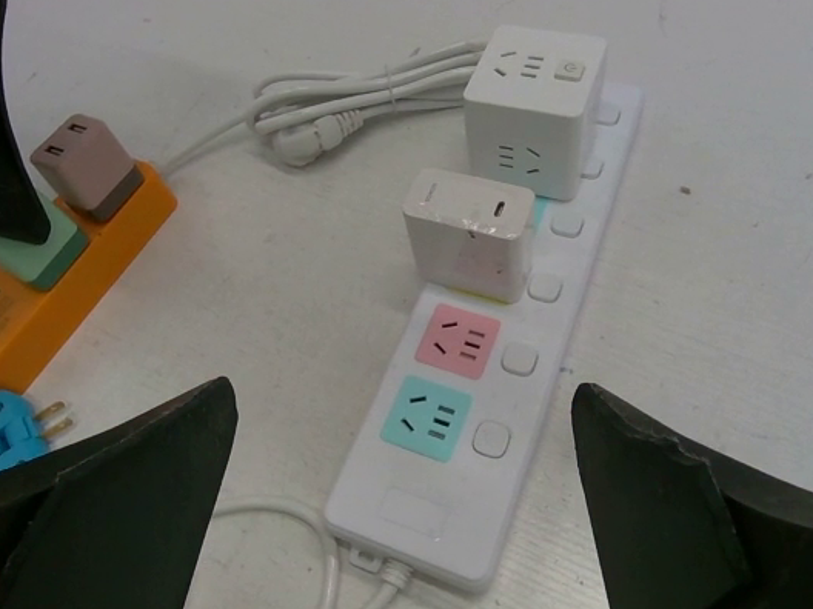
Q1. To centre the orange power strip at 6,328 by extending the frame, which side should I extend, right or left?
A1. left

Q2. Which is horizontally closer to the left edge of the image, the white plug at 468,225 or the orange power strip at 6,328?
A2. the orange power strip

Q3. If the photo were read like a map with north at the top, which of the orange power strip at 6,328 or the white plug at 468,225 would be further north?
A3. the white plug

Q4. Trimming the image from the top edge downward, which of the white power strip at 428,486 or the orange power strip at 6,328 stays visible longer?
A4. the white power strip

